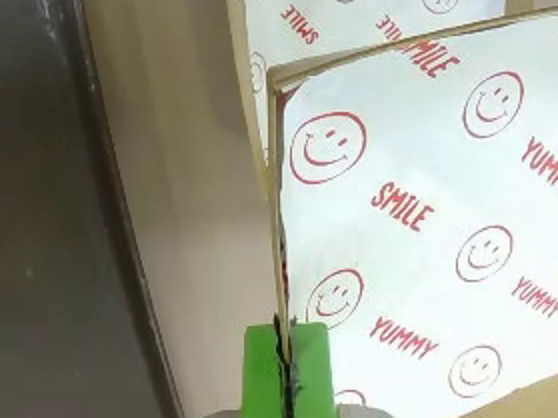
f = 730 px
the lifted box @ [513, 233] distance from lens - 6.6 inches
camera-to-spot at pixel [287, 9] distance - 12.6 inches
the spot at pixel [379, 373] vs the spot at pixel [117, 281] nearer - the spot at pixel [379, 373]
far object the spot at pixel [301, 97] vs the spot at pixel [483, 265] - the spot at pixel [483, 265]
depth at the spot at pixel [481, 219] - 6.4 inches
